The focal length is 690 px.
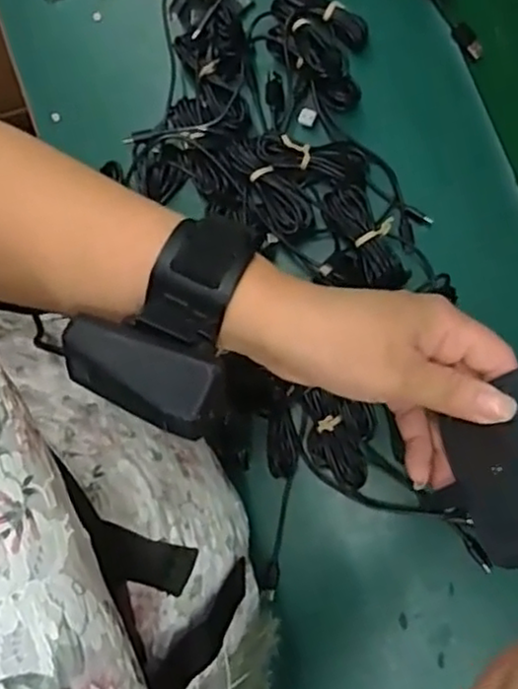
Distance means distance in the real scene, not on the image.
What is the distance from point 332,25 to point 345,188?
138 mm

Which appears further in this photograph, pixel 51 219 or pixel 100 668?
pixel 51 219

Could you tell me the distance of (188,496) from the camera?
0.355 m

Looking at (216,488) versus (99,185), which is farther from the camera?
(216,488)

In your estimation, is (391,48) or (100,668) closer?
(100,668)

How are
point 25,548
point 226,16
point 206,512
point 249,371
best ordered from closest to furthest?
point 25,548, point 206,512, point 249,371, point 226,16

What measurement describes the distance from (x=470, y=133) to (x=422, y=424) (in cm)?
30.9

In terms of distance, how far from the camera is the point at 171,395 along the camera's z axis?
0.919 feet

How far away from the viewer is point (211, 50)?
1.802 feet

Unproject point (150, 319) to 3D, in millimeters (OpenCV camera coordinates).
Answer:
(-45, -11, 297)

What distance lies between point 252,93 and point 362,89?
0.297ft

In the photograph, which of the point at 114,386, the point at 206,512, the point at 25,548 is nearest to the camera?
the point at 25,548

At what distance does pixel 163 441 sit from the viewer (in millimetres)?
359

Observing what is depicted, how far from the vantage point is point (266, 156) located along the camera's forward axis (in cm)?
52.7

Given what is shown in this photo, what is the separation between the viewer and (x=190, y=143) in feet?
1.784

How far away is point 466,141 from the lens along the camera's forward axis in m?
0.550

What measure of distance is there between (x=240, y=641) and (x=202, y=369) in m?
0.195

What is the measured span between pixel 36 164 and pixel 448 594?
1.349 feet

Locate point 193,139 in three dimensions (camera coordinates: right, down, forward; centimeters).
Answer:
(-5.0, -16.0, 54.3)

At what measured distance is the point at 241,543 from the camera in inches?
15.43

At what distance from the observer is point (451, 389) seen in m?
0.305

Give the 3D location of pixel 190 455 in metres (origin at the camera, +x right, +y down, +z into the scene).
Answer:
(-0.036, 0.059, 0.375)

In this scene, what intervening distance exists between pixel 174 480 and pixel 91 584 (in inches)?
5.46
